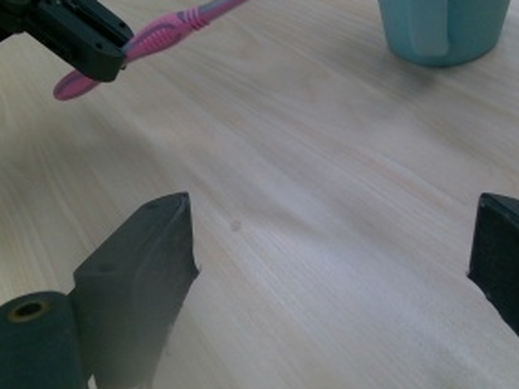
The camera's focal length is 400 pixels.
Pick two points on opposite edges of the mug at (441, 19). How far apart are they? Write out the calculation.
True size ≈ 6.5 cm
Endpoints: (382, 19), (503, 19)
Size in pixels = 503 − 382 = 121 px
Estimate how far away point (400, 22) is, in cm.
22.5
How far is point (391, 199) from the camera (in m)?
0.192
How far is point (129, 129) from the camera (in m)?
0.279
